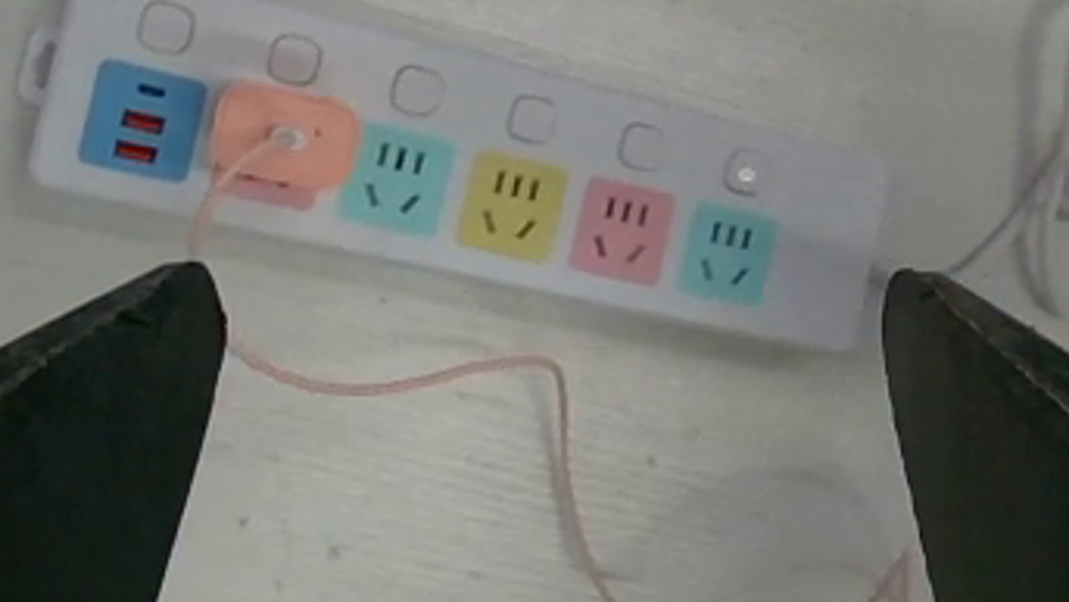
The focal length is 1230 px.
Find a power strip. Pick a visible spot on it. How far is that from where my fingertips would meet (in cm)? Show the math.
Where the fingertips would meet: at (546, 296), depth ≈ 14.9 cm
Power strip: at (500, 169), depth ≈ 42.9 cm
Forward = object depth - fingertip depth = 42.9 - 14.9 = 28.0 cm
Right of the fingertips ≈ -2.6 cm
Down from the fingertips ≈ -1.3 cm
Straight-line distance = √(forward² + right² + down²) = √(28.0² + (-2.6)² + (-1.3)²) = 28.2 cm
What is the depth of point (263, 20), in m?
0.404
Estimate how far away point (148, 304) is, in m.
0.130
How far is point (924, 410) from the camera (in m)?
0.133
